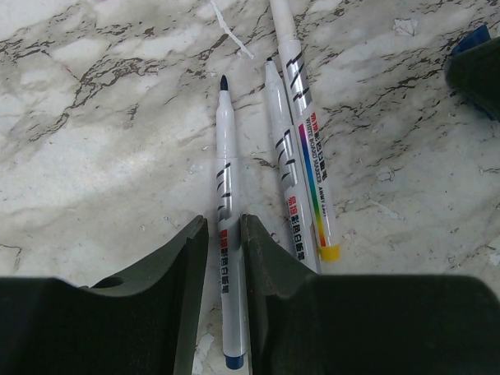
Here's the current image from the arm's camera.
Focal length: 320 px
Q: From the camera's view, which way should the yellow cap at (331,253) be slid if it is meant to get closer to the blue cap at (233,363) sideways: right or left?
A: Left
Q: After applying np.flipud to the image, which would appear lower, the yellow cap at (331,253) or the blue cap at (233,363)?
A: The yellow cap
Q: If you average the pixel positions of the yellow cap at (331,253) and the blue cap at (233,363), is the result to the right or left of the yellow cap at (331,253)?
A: Left
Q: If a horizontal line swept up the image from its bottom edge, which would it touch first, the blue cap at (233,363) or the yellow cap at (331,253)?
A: The blue cap
